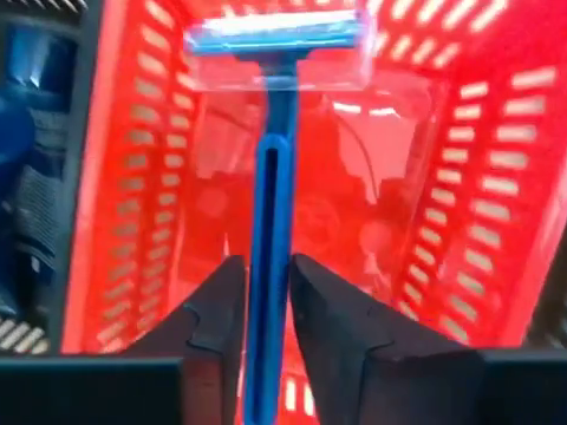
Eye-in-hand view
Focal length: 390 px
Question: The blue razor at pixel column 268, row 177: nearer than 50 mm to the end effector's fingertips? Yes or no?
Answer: yes

